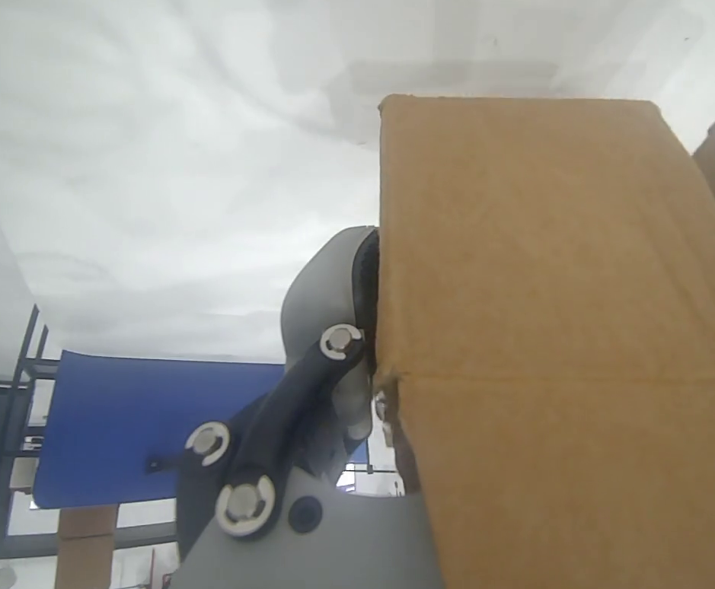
The camera is separated from the cardboard carton near x=585, y=358 by 6.5 cm.
In camera coordinates, the point at x=79, y=548 has a depth of 61.2 cm.
Along the depth axis, the point at x=41, y=174 lies beyond the point at x=408, y=10 by 6.6 cm.
Between the point at x=576, y=407 and the point at x=97, y=383, the lens is nearest to the point at x=576, y=407.
By my estimate, the point at x=444, y=104 is 10.1 cm from the camera.
The distance from the camera to the point at x=388, y=336 is 7.0 cm.
